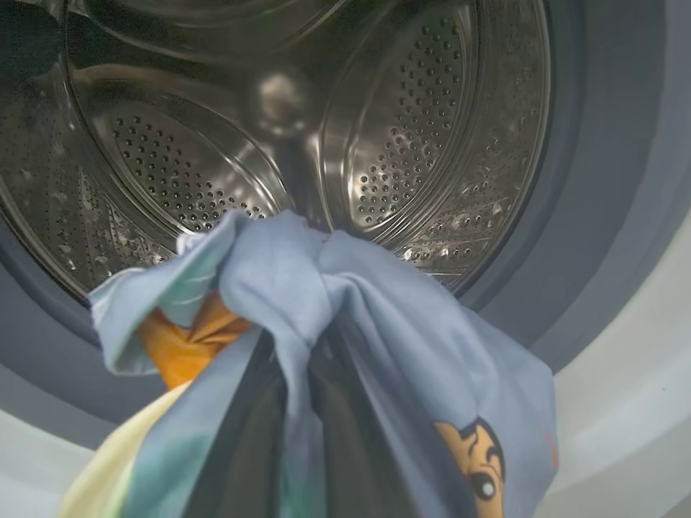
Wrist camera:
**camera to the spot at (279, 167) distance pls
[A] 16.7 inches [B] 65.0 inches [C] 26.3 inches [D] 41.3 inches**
[A] 16.7 inches

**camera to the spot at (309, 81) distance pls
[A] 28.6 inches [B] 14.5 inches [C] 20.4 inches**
[B] 14.5 inches

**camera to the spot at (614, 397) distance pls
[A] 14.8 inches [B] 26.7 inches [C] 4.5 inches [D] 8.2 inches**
[D] 8.2 inches

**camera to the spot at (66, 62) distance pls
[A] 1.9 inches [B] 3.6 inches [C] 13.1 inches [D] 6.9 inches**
[C] 13.1 inches

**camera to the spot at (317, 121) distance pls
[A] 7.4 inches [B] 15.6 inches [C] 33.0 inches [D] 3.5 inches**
[B] 15.6 inches

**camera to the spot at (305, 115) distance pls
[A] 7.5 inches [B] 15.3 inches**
[B] 15.3 inches

